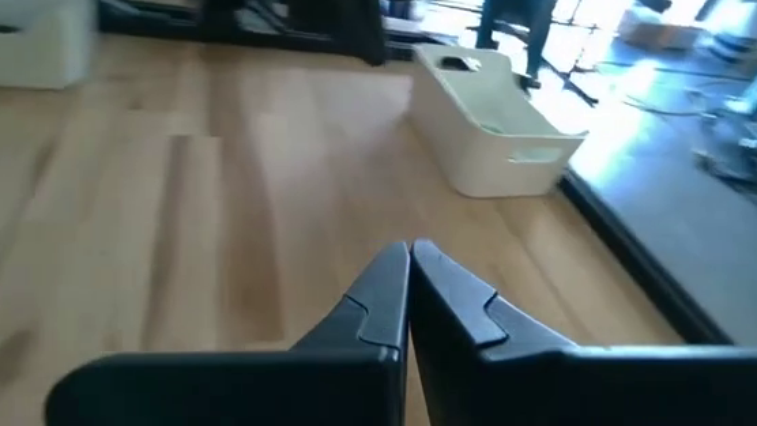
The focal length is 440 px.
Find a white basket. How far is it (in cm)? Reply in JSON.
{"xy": [503, 153], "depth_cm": 41.4}
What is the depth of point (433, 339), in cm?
7.9
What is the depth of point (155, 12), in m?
0.58
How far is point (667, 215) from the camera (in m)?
2.13
